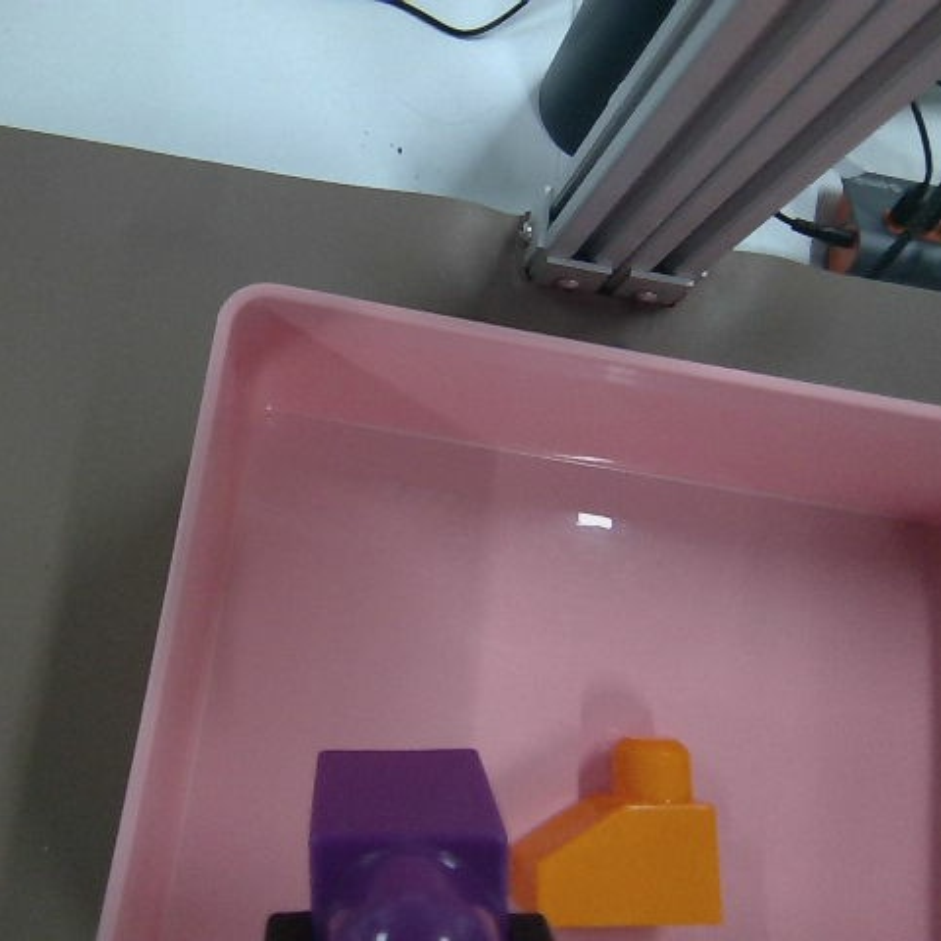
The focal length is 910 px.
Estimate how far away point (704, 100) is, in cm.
25.5
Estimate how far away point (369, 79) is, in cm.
51.0
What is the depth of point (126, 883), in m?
0.231
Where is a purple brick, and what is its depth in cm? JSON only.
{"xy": [406, 841], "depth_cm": 14.3}
